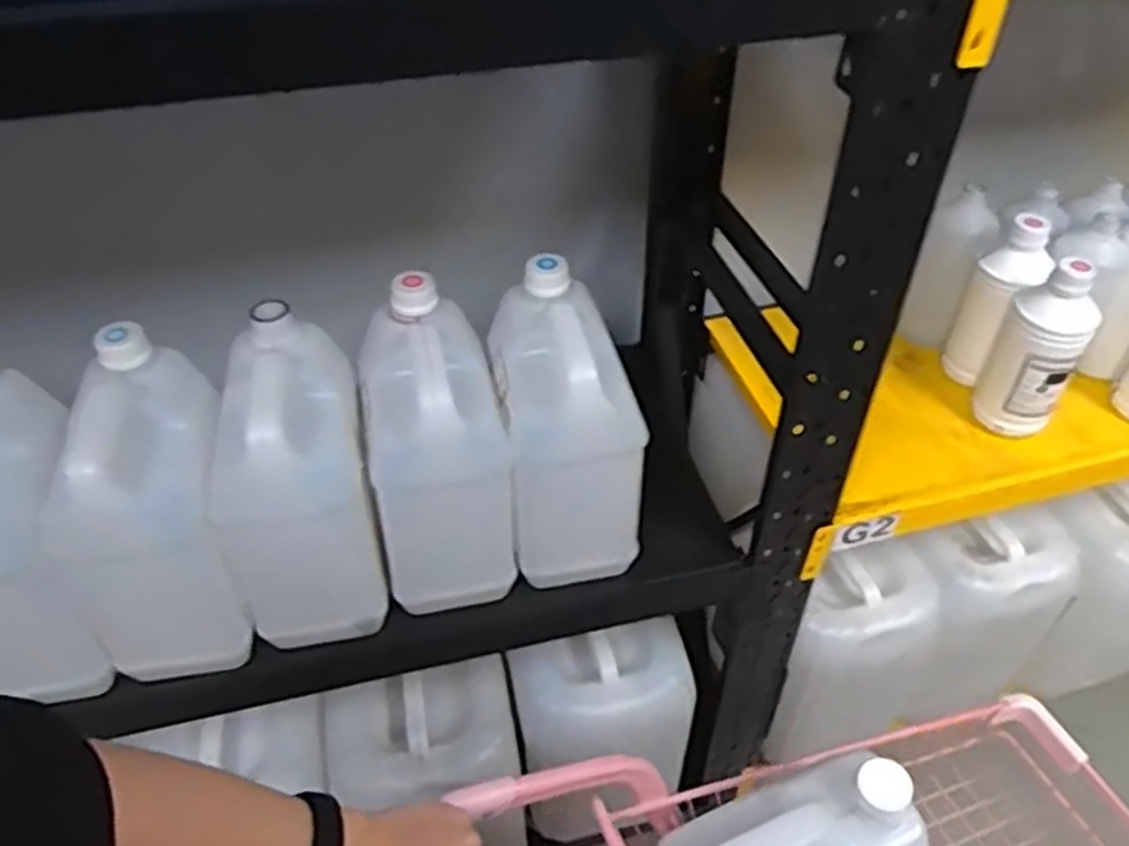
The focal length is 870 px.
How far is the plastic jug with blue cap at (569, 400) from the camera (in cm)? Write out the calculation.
Endpoints: (549, 253), (596, 580)
True size ≈ 32.5 cm
Size in pixels = sqrt((596 - 549)^2 + (580 - 253)^2) = 330 px
Distance = focal length * true size / size in pixels = 870 * 32.5 / 330 = 85.7 cm
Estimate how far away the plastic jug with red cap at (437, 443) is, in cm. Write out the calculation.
Endpoints: (405, 271), (466, 606)
True size ≈ 32.7 cm
Size in pixels = sqrt((466 - 405)^2 + (606 - 271)^2) = 341 px
Distance = focal length * true size / size in pixels = 870 * 32.7 / 341 = 83.4 cm
